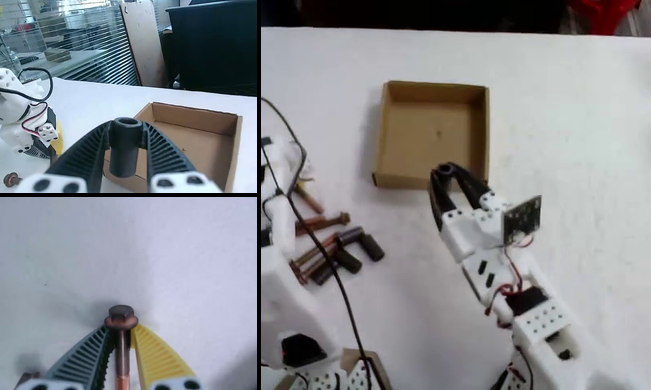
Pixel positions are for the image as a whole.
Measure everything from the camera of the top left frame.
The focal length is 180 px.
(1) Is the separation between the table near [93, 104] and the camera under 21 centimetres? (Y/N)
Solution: N
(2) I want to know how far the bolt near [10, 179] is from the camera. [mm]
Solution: 271 millimetres
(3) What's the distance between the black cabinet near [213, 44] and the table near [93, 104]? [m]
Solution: 0.428 metres
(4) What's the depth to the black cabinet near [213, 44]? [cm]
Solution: 59.0 centimetres
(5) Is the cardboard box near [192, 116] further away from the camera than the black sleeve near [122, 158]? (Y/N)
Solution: Y
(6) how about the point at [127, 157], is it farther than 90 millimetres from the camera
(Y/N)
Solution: Y
